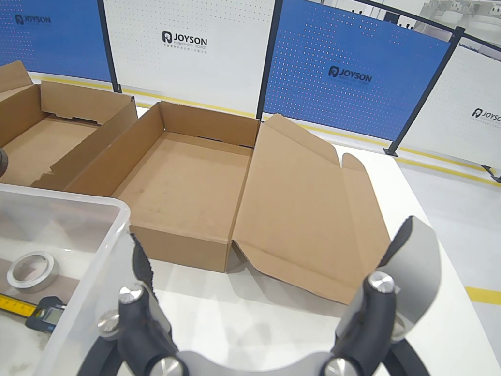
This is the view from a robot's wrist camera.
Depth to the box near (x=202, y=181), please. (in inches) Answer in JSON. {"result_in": 16.4}
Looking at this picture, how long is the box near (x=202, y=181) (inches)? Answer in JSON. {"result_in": 19.0}
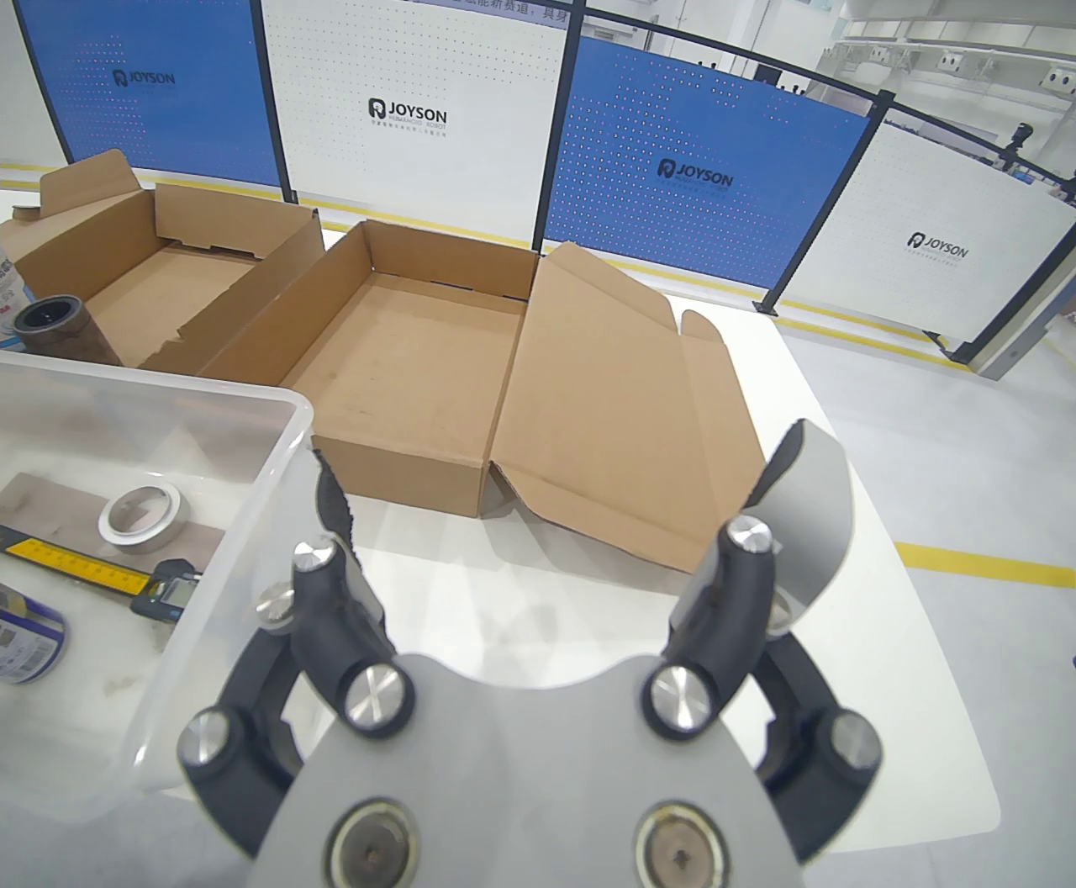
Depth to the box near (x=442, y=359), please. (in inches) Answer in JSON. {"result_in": 16.4}
